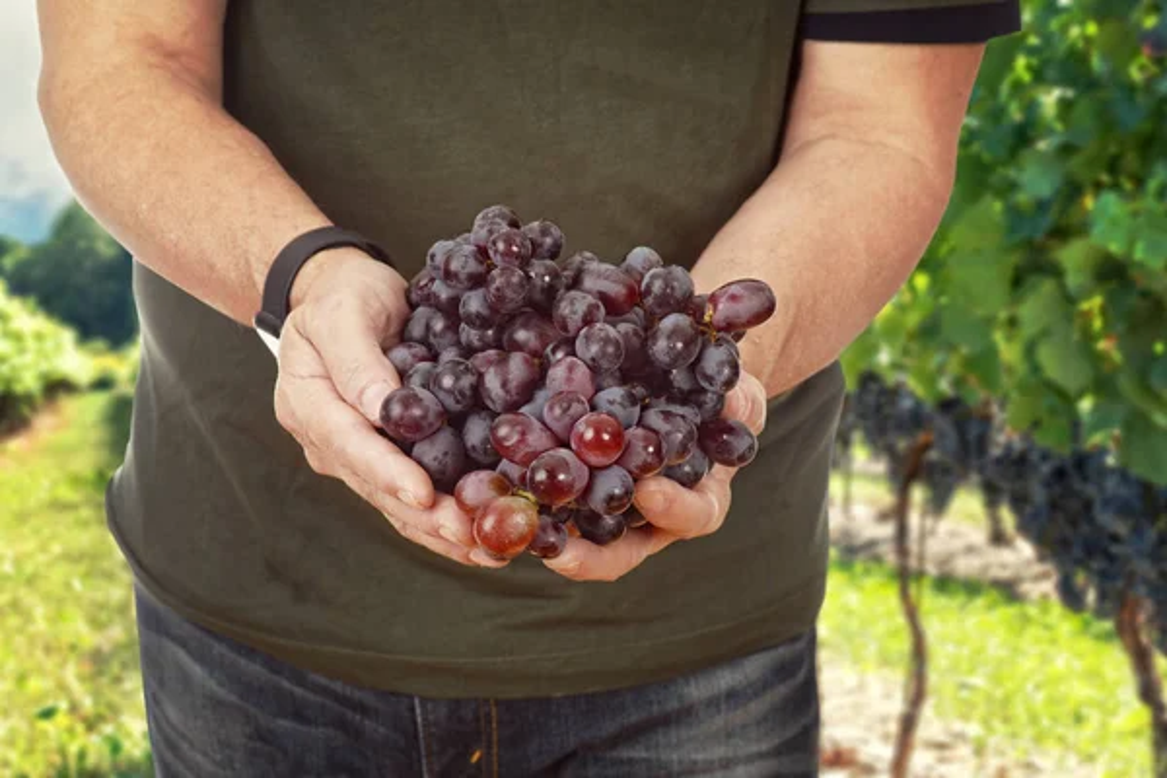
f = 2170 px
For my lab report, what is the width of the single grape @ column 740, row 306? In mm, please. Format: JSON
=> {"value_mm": 23}
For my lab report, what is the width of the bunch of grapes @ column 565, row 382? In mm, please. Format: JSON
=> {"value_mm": 159}
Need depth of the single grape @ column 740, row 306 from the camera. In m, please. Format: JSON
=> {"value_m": 1.00}
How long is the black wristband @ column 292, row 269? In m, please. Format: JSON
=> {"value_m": 0.06}
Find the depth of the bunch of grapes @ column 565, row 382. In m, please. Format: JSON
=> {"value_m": 0.96}
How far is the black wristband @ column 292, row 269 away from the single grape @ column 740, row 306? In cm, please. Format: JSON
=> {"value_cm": 22}
